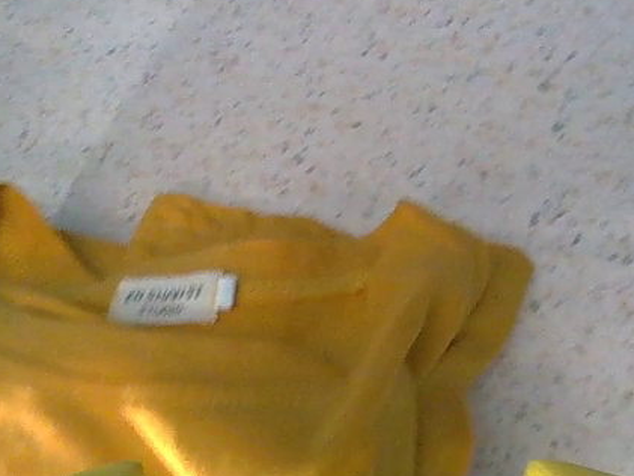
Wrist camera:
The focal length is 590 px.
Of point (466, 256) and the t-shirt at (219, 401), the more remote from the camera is point (466, 256).
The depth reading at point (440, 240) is 8 in.
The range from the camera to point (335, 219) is 9 in.
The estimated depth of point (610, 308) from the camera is 8 in.
